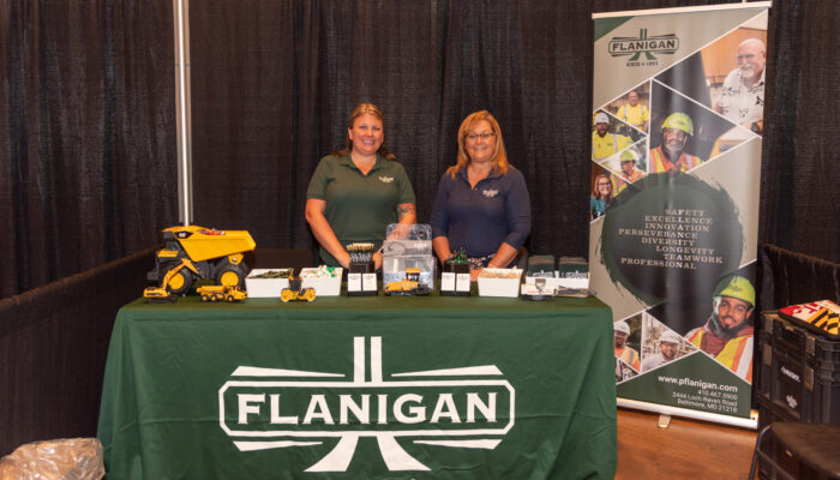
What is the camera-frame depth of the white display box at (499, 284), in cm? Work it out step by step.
Opposite edges: (476, 282), (521, 282)
Actual span across the view: about 16.0 cm
Span in pixels = 521 - 476 = 45 px
Focal length: about 650 px
Distance = focal length * actual span / span in pixels = 650 * 16.0 / 45 = 231.1 cm
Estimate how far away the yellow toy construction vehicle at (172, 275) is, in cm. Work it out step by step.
Opposite edges: (144, 297), (189, 260)
Actual span across the view: about 20.5 cm
Span in pixels = sqrt((189 - 144)^2 + (297 - 260)^2) = 58 px
Distance = focal length * actual span / span in pixels = 650 * 20.5 / 58 = 229.7 cm
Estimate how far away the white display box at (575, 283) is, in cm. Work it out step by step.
Opposite edges: (556, 282), (589, 282)
Actual span across the view: about 11.8 cm
Span in pixels = 589 - 556 = 33 px
Distance = focal length * actual span / span in pixels = 650 * 11.8 / 33 = 232.4 cm
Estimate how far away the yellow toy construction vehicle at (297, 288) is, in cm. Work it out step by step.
Opposite edges: (280, 292), (315, 292)
Actual span across the view: about 12.4 cm
Span in pixels = 315 - 280 = 35 px
Distance = focal length * actual span / span in pixels = 650 * 12.4 / 35 = 230.3 cm
